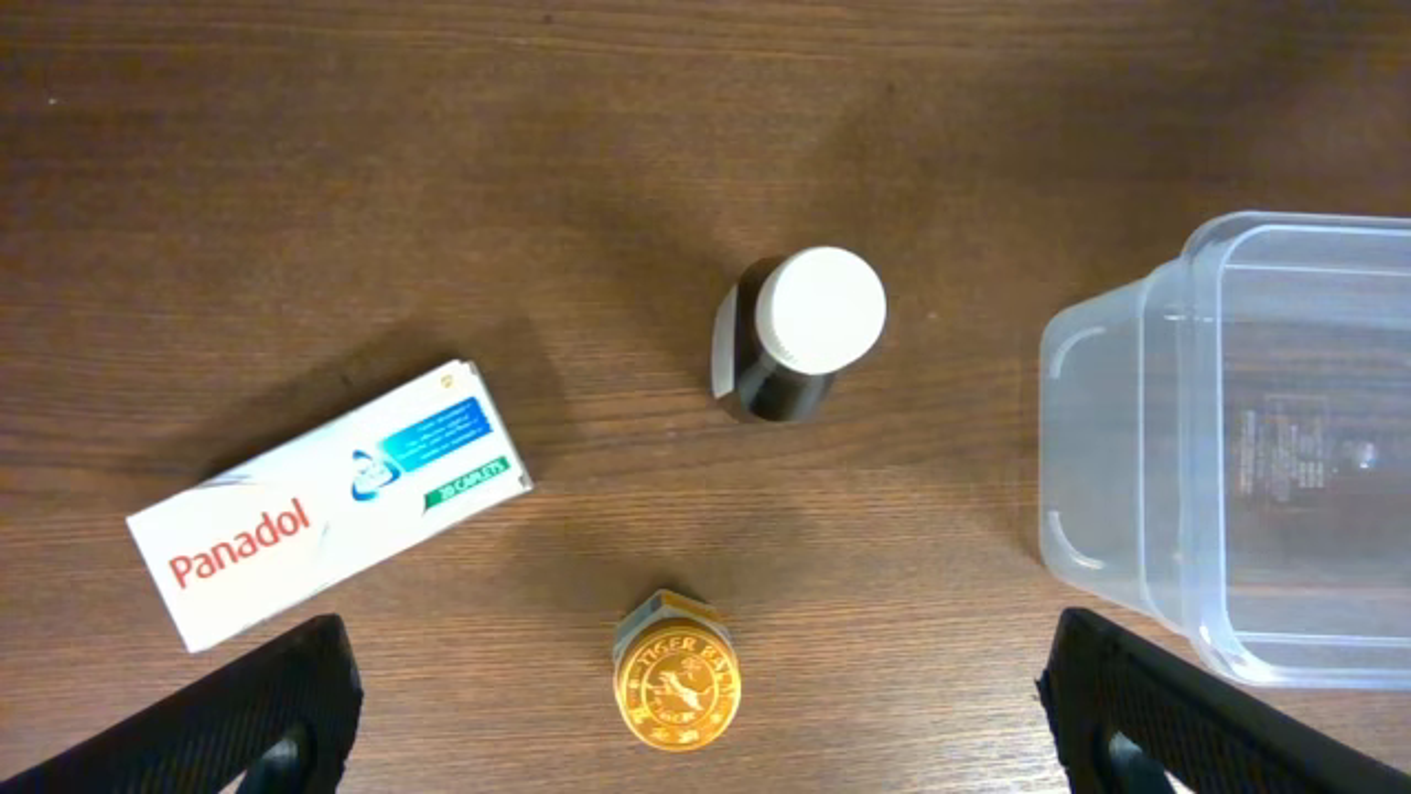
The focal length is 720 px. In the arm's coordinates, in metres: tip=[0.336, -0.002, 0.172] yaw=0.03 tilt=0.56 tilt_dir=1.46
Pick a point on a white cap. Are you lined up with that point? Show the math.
White cap: pixel (821, 309)
Spot straight below the gripper: (663, 529)
Error right in the image ≈ 0.034 m
Error up in the image ≈ 0.063 m
Image right, in the arm's axes = (cos(yaw), sin(yaw)) = (cos(0.03), sin(0.03)) = (1.000, 0.030)
Image up, in the arm's axes = (-sin(yaw), cos(yaw)) = (-0.030, 1.000)
Move = error right · image right + error up · image up = 0.034 · (1.000, 0.030) + 0.063 · (-0.030, 1.000) = (0.032, 0.064) m
Goal = tip + move = (0.336, -0.002) + (0.032, 0.064) = (0.368, 0.062) m
Length of the move = √(0.032² + 0.064²) = 0.072 m
Lined up (within 0.02 m)? 0.072 ≥ 0.02, so no
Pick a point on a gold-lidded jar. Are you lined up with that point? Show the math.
Gold-lidded jar: pixel (673, 651)
Spot straight below the gripper: (663, 529)
Error right in the image ≈ 0.002 m
Error up in the image ≈ -0.033 m
Image right, in the arm's axes = (cos(yaw), sin(yaw)) = (cos(0.03), sin(0.03)) = (1.000, 0.030)
Image up, in the arm's axes = (-sin(yaw), cos(yaw)) = (-0.030, 1.000)
Move = error right · image right + error up · image up = 0.002 · (1.000, 0.030) + (-0.033) · (-0.030, 1.000) = (0.003, -0.033) m
Goal = tip + move = (0.336, -0.002) + (0.003, -0.033) = (0.339, -0.035) m
Length of the move = √(0.003² + (-0.033)²) = 0.033 m
Lined up (within 0.02 m)? 0.033 ≥ 0.02, so no
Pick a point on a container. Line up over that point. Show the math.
Container: pixel (1162, 362)
Spot straight below the gripper: (663, 529)
Error right in the image ≈ 0.159 m
Error up in the image ≈ 0.059 m
Image right, in the arm's axes = (cos(yaw), sin(yaw)) = (cos(0.03), sin(0.03)) = (1.000, 0.030)
Image up, in the arm's axes = (-sin(yaw), cos(yaw)) = (-0.030, 1.000)
Move = error right · image right + error up · image up = 0.159 · (1.000, 0.030) + 0.059 · (-0.030, 1.000) = (0.157, 0.064) m
Goal = tip + move = (0.336, -0.002) + (0.157, 0.064) = (0.493, 0.062) m
Length of the move = √(0.157² + 0.064²) = 0.170 m
Lined up before the move (within 0.02 m)? 0.170 ≥ 0.02, so no
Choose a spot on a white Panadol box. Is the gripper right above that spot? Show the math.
White Panadol box: pixel (261, 537)
Spot straight below the gripper: (663, 529)
Error right in the image ≈ -0.134 m
Error up in the image ≈ 0.000 m
Image right, in the arm's axes = (cos(yaw), sin(yaw)) = (cos(0.03), sin(0.03)) = (1.000, 0.030)
Image up, in the arm's axes = (-sin(yaw), cos(yaw)) = (-0.030, 1.000)
Move = error right · image right + error up · image up = -0.134 · (1.000, 0.030) + 0.000 · (-0.030, 1.000) = (-0.134, -0.004) m
Goal = tip + move = (0.336, -0.002) + (-0.134, -0.004) = (0.202, -0.006) m
Length of the move = √((-0.134)² + (-0.004)²) = 0.134 m
Lined up (within 0.02 m)? 0.134 ≥ 0.02, so no
